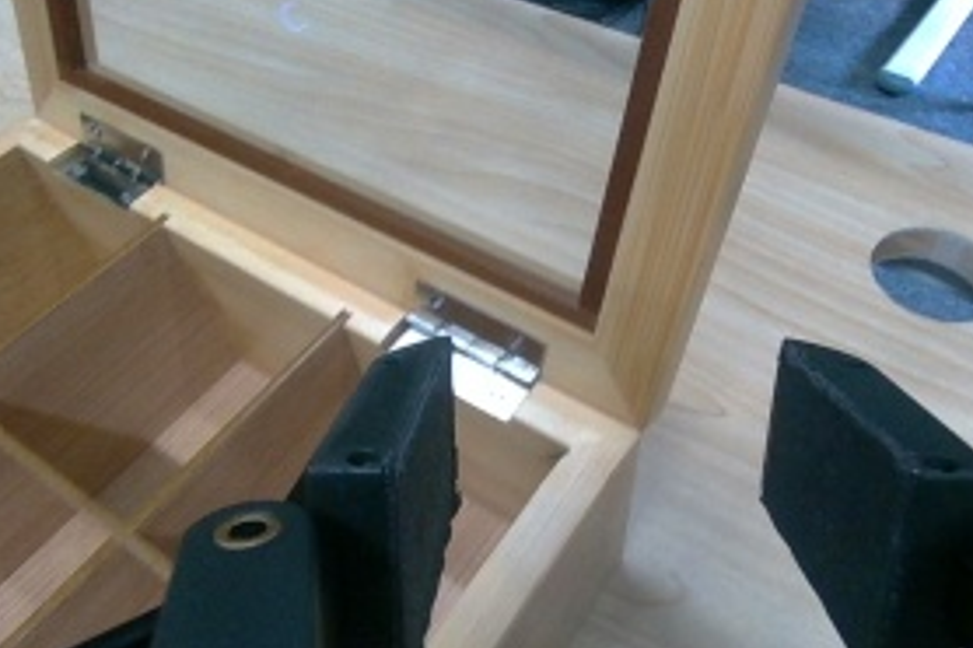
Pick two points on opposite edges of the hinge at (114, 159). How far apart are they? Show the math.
Actual size ≈ 1.9 cm
Edge pixels: (97, 192), (127, 137)
Apparent size = √((127 − 97)² + (192 − 137)²) = 63 px
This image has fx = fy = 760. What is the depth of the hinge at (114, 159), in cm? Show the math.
Depth = focal length × actual size / apparent size = 760 × 1.9 / 63 = 22.9 cm
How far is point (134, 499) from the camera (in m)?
0.240
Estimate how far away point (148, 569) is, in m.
0.167
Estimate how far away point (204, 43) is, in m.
0.214
